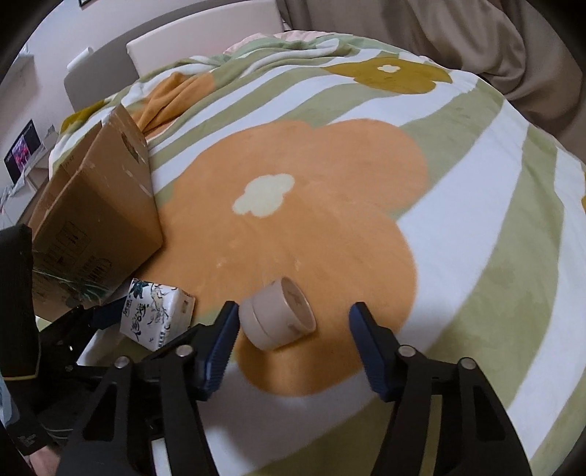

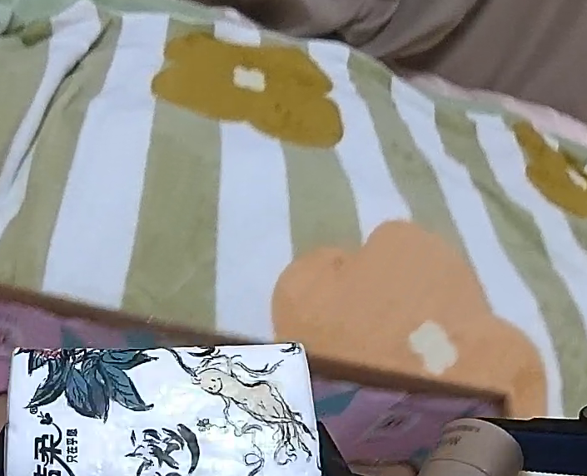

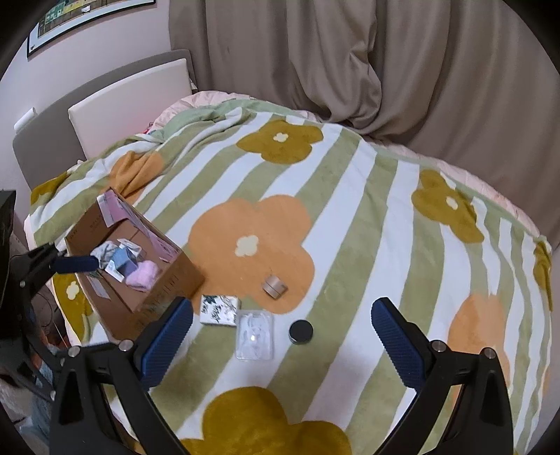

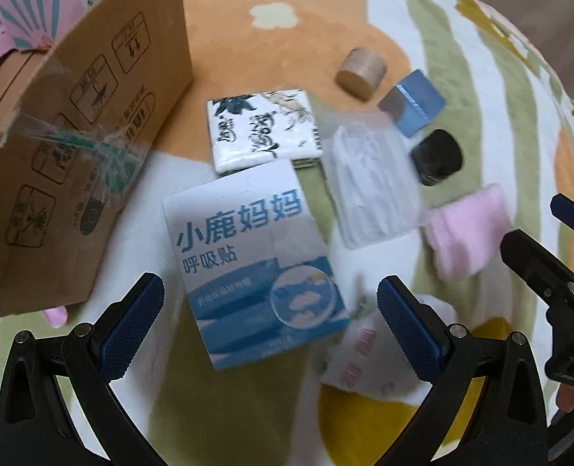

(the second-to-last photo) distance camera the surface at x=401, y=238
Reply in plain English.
Looking through the camera, the surface at x=401, y=238 is about 385 mm away.
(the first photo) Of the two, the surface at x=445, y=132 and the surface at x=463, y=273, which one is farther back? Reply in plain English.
Of the surface at x=445, y=132 and the surface at x=463, y=273, the more distant from the viewpoint is the surface at x=445, y=132.
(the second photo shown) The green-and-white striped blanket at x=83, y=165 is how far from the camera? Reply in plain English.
The camera sees the green-and-white striped blanket at x=83, y=165 at a depth of 436 mm.
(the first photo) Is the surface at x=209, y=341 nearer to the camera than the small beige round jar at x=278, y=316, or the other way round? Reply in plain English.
Measured from the camera, the closer of the small beige round jar at x=278, y=316 and the surface at x=209, y=341 is the surface at x=209, y=341.
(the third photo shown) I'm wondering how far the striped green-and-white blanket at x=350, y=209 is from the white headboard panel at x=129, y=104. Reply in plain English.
The distance of the white headboard panel at x=129, y=104 from the striped green-and-white blanket at x=350, y=209 is about 1042 mm.
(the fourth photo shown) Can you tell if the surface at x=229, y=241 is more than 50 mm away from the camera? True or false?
true
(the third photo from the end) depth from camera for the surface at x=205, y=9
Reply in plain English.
The surface at x=205, y=9 lies at roughly 769 mm from the camera.
